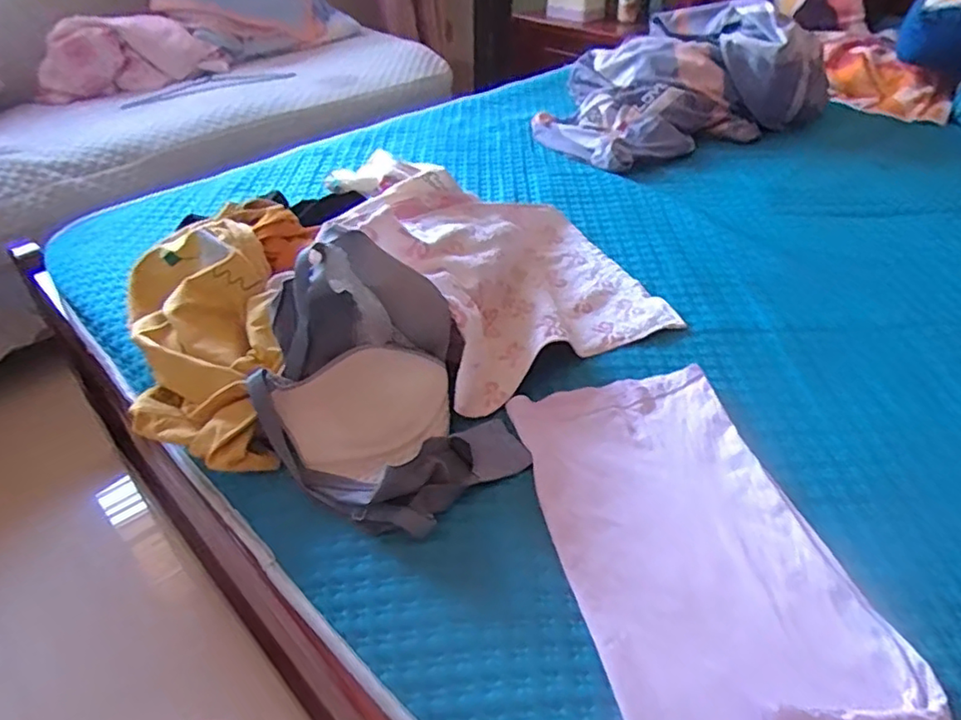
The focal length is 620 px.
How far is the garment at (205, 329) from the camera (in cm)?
68.2
